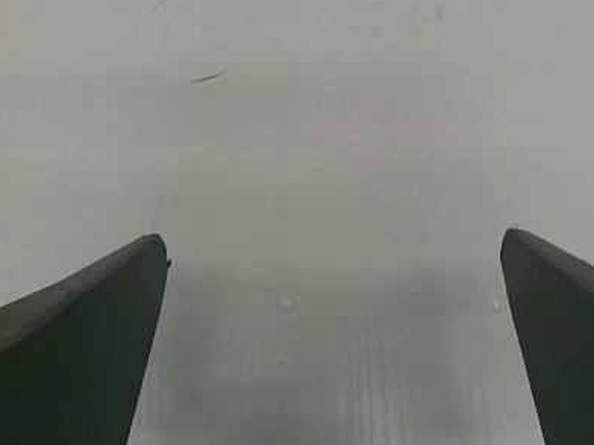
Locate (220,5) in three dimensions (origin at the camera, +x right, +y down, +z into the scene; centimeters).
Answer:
(-3.0, -8.7, 23.2)

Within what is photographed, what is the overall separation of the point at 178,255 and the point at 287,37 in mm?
94

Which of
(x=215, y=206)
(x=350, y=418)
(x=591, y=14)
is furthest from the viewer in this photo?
(x=591, y=14)

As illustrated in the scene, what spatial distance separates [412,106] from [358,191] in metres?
0.040

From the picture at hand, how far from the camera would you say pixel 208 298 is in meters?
0.197

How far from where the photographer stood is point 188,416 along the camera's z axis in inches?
7.33

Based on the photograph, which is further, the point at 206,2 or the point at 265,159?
the point at 206,2

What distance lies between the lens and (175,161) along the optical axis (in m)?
0.212

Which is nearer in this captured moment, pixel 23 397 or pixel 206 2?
pixel 23 397

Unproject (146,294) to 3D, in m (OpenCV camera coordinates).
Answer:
(-0.034, 0.016, 0.140)

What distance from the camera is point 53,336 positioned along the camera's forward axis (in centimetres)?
9.6

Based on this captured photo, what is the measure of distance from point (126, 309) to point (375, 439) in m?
0.095

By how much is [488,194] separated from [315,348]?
0.267 feet

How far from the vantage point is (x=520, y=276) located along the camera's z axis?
0.137 m

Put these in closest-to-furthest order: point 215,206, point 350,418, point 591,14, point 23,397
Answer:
1. point 23,397
2. point 350,418
3. point 215,206
4. point 591,14

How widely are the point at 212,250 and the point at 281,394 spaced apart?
0.052m

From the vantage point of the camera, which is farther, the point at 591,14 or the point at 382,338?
the point at 591,14

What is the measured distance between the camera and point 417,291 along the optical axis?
0.197m

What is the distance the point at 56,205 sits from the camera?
0.678ft

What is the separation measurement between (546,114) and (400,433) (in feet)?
0.418

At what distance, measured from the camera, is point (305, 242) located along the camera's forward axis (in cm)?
20.2

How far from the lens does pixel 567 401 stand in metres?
0.111

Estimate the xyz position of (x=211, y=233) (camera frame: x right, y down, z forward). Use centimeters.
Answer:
(-2.9, 0.4, 20.3)
